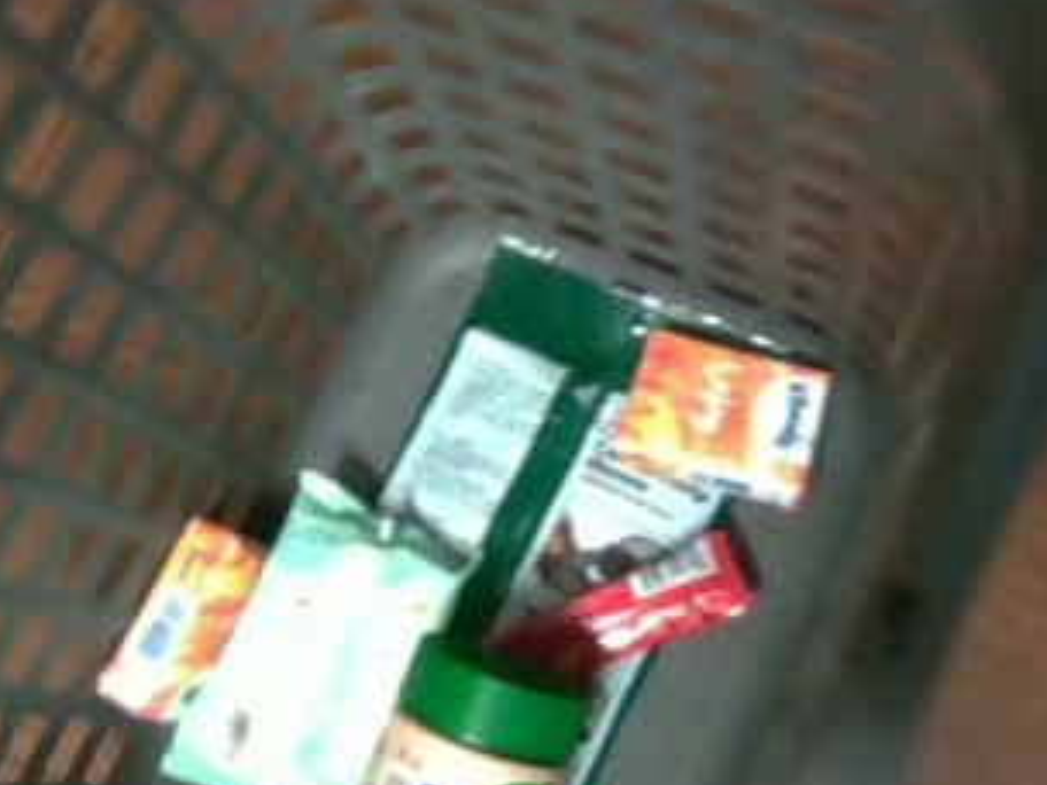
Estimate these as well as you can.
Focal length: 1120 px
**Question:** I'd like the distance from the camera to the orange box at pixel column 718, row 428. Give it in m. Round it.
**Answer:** 0.44 m.

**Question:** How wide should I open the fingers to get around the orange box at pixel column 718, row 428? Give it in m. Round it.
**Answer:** 0.08 m.

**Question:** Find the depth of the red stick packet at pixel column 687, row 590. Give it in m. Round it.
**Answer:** 0.43 m.

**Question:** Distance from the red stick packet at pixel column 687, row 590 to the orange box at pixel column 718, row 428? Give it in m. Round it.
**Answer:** 0.06 m.

